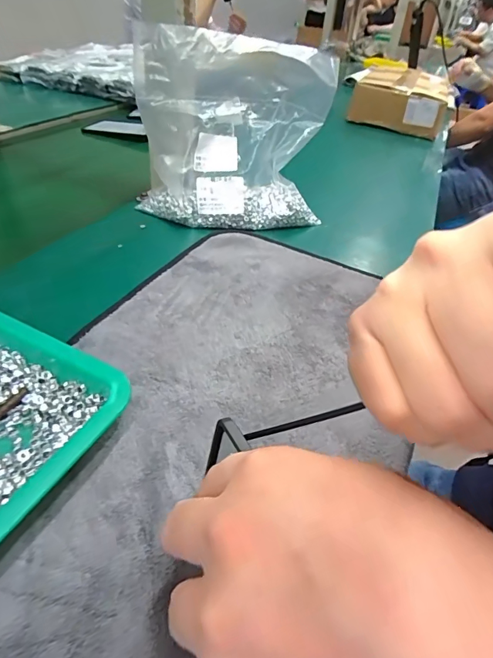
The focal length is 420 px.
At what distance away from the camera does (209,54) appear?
0.38 metres

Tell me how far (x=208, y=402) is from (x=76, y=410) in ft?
0.26

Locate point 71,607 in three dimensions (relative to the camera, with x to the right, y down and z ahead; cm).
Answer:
(-7.2, 11.4, 19.8)

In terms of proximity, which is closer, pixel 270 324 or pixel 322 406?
pixel 322 406

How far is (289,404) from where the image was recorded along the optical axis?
0.29m

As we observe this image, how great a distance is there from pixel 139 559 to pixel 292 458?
0.358 feet

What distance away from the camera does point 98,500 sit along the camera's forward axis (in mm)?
231

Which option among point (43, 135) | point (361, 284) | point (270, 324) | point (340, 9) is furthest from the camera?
point (340, 9)

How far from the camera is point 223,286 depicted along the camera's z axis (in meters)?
0.37

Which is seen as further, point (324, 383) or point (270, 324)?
point (270, 324)

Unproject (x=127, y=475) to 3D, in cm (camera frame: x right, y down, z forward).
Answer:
(-6.3, 7.5, 24.0)

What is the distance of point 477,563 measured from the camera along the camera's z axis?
11.2cm

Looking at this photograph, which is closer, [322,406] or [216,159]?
[322,406]

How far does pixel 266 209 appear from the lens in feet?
1.48

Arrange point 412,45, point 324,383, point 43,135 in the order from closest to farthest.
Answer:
point 324,383 < point 43,135 < point 412,45

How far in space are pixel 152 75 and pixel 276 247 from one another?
0.21 metres

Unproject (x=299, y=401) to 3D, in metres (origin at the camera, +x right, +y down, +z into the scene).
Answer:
(0.036, 0.046, 0.289)

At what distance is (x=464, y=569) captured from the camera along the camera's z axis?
0.11 m

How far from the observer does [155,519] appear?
0.23 m

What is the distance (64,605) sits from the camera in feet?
0.65

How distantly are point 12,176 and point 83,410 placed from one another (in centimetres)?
39.2

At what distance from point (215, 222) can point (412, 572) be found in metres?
0.38

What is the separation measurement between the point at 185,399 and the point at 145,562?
0.302ft
